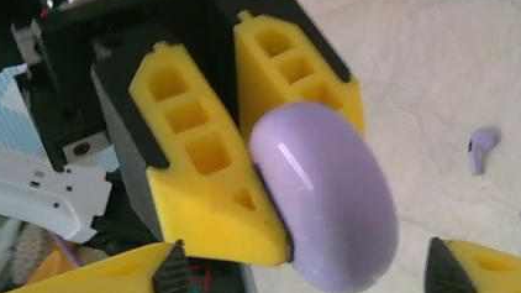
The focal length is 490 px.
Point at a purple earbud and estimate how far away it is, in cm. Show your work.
Location: (483, 141)
Edge pixels: (470, 167), (490, 127)
Size in the image = sqrt((490 - 470)^2 + (167 - 127)^2) = 45 px
Actual size: about 3.1 cm
Depth = focal length * actual size / size in the image = 490 * 3.1 / 45 = 33.8 cm
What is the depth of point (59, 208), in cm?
46.4
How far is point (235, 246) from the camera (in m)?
0.121
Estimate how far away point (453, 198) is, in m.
0.348
